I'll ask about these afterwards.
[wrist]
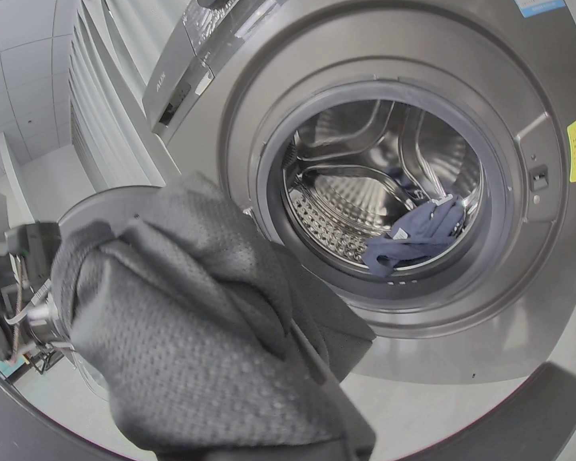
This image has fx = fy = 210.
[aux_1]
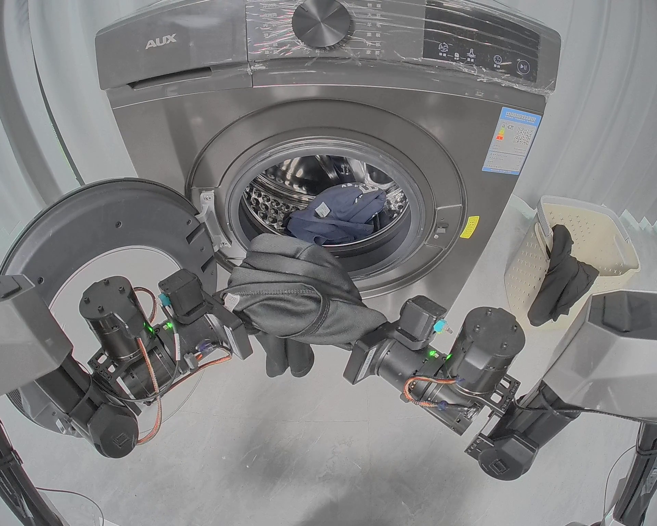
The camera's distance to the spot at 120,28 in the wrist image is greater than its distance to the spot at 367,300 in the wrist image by 14.5 inches.
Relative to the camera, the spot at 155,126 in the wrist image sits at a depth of 12.3 inches.
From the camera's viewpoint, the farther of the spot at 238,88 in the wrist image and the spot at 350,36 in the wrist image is the spot at 238,88 in the wrist image.
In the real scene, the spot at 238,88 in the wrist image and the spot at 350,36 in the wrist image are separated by 5.6 inches, point to point.
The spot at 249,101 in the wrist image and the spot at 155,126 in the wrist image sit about 8.9 inches from each other.
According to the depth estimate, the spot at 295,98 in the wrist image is 7.9 inches from the camera.
